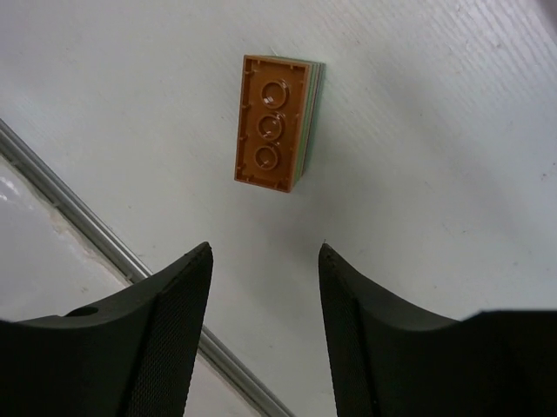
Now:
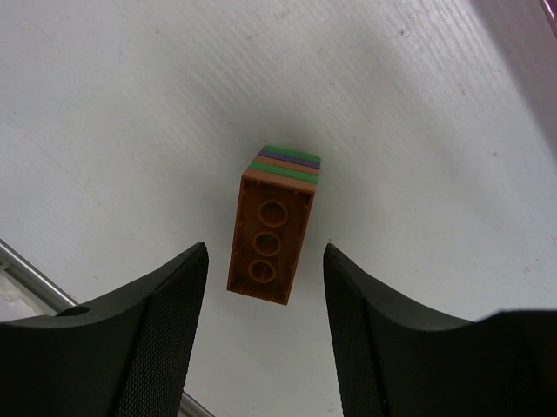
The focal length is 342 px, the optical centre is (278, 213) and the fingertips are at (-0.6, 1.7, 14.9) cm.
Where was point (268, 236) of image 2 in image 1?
[270, 120]
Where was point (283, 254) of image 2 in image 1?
[284, 136]
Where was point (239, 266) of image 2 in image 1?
[245, 154]
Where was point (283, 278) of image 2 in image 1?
[285, 162]
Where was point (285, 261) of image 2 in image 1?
[286, 145]
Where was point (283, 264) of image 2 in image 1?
[284, 148]
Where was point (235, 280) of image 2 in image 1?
[241, 168]
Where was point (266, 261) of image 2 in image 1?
[269, 146]
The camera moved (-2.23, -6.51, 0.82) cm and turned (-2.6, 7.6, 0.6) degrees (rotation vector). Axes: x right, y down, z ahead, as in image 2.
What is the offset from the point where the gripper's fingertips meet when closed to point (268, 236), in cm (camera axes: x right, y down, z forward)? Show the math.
Match in image 1: (270, 120)
Lens distortion: small
Without the rotation = (270, 120) rotated by (2.6, -7.6, -0.6) degrees = (223, 102)
Disparity in y = 102 - 236 = -134 px
Pixels from centre = 102 - 213 = -111 px
Depth = (focal length * move down - pixels from centre * move ahead) / disparity = (342 * (-6.51) - (-111) * 0.82) / (-134) = (-2226.42 - (-91.02)) / (-134) = -2135.4 / (-134) = 15.9 cm
Right of the camera = (x - centre x) * depth / focal length = (268 - 278) * 15.9 / 342 = -0.5 cm
Down from the camera = (y - centre y) * depth / focal length = (236 - 213) * 15.9 / 342 = 1.1 cm
Offset = (right, down, depth) - fingertips = (-0.5, 1.1, 15.9) - (-0.6, 1.7, 14.9) = (0.1, -0.6, 1.0) cm
Would the fingertips close on that exact spot? maybe
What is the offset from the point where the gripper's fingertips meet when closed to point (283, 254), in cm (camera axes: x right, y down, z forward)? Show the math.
Match in image 1: (284, 136)
Lens distortion: small
Without the rotation = (284, 136) rotated by (2.6, -7.6, -0.6) degrees = (237, 119)
Disparity in y = 119 - 254 = -135 px
Pixels from centre = 119 - 213 = -94 px
Depth = (focal length * move down - pixels from centre * move ahead) / disparity = (342 * (-6.51) - (-94) * 0.82) / (-135) = (-2226.42 - (-77.08)) / (-135) = -2149.34 / (-135) = 15.9 cm
Right of the camera = (x - centre x) * depth / focal length = (283 - 278) * 15.9 / 342 = 0.2 cm
Down from the camera = (y - centre y) * depth / focal length = (254 - 213) * 15.9 / 342 = 1.9 cm
Offset = (right, down, depth) - fingertips = (0.2, 1.9, 15.9) - (-0.6, 1.7, 14.9) = (0.8, 0.2, 1.0) cm
Would the fingertips close on that exact spot? yes
